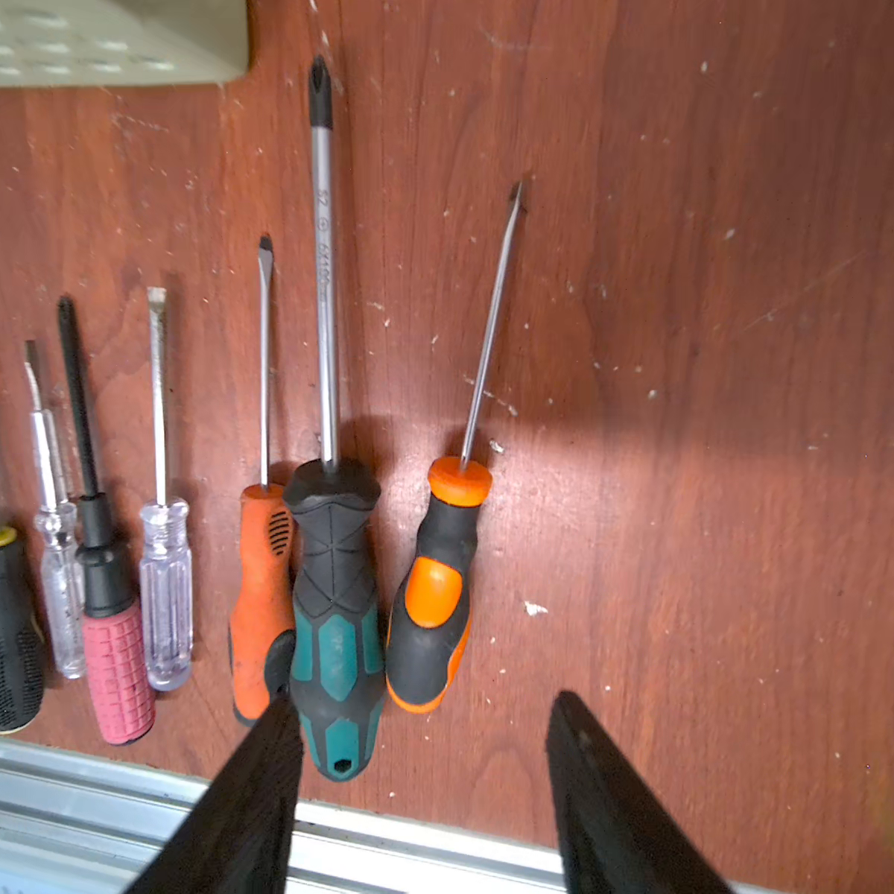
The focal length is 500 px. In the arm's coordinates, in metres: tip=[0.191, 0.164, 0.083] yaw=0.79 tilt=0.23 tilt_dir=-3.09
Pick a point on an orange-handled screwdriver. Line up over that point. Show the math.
Orange-handled screwdriver: pixel (261, 619)
Going straight down, the gripper lands at: (472, 557)
Offset right in the picture ~ -0.070 m
Offset up in the picture ~ -0.029 m
Picture right, in the arm's axes = (cos(yaw), sin(yaw)) = (cos(0.79), sin(0.79)) = (0.704, 0.710)
Picture up, in the arm's axes = (-sin(yaw), cos(yaw)) = (-0.710, 0.704)
Move = offset right * picture right + offset up * picture up = -0.070 * (0.704, 0.710) + (-0.029) * (-0.710, 0.704) = (-0.029, -0.070) m
Goal = tip + move = (0.191, 0.164) + (-0.029, -0.070) = (0.162, 0.094) m
Distance to move = sqrt((-0.029)**2 + (-0.070)**2) = 0.076 m
Lined up to begin with (within 0.02 m)? 0.076 >= 0.02, so no
